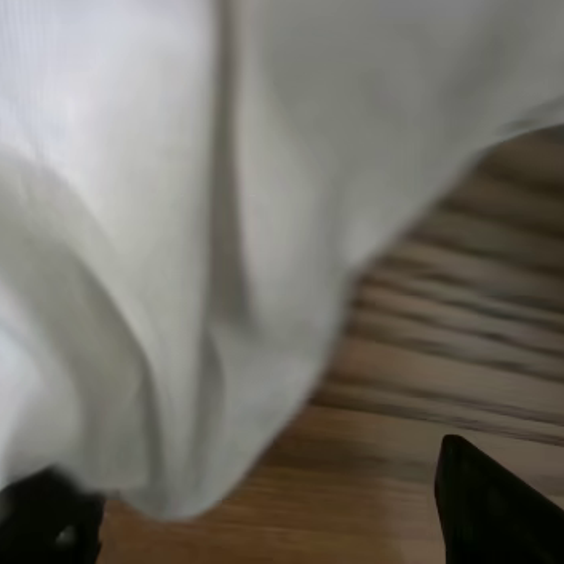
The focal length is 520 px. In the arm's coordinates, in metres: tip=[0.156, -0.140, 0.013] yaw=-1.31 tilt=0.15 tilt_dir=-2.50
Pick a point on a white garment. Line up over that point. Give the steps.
White garment: at (115, 170)
Spot straight below the gripper: (264, 367)
Offset right in the image ≈ -0.025 m
Offset up in the image ≈ 0.047 m
Image right, in the arm's axes = (cos(yaw), sin(yaw)) = (cos(-1.31), sin(-1.31)) = (0.258, -0.966)
Image up, in the arm's axes = (-sin(yaw), cos(yaw)) = (0.966, 0.258)
Move = offset right × image right + offset up × image up = -0.025 × (0.258, -0.966) + 0.047 × (0.966, 0.258) = (0.039, 0.036) m
Target = tip + move = (0.156, -0.140) + (0.039, 0.036) = (0.195, -0.104) m
Distance to move = √(0.039² + 0.036²) = 0.053 m
Lined up before the move (within 0.02 m)? 0.053 ≥ 0.02, so no
